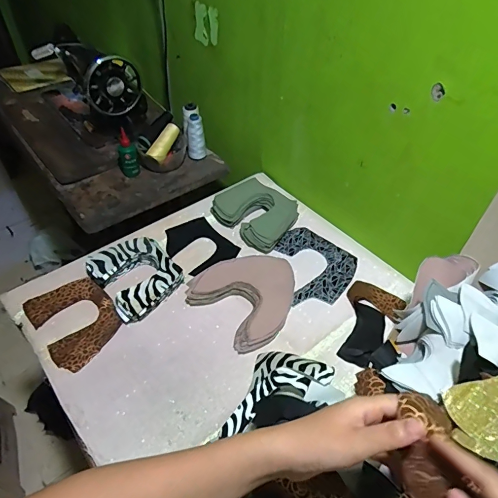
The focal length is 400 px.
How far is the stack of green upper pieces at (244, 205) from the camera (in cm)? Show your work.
Opposite edges: (216, 194), (277, 243)
Real size ≈ 16.7 cm
Apparent size = √((277 - 216)² + (243 - 194)²) = 78 px
Distance = focal length · real size / apparent size = 400 · 16.7 / 78 = 85.6 cm
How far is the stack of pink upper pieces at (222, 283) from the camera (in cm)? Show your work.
Opposite edges: (185, 301), (292, 301)
Real size ≈ 19.2 cm
Apparent size = 292 - 185 = 107 px
Distance = focal length · real size / apparent size = 400 · 19.2 / 107 = 71.8 cm
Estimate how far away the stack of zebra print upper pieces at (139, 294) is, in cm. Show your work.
Opposite edges: (98, 252), (146, 316)
Real size ≈ 15.0 cm
Apparent size = √((146 - 98)² + (316 - 252)²) = 80 px
Distance = focal length · real size / apparent size = 400 · 15.0 / 80 = 75.0 cm
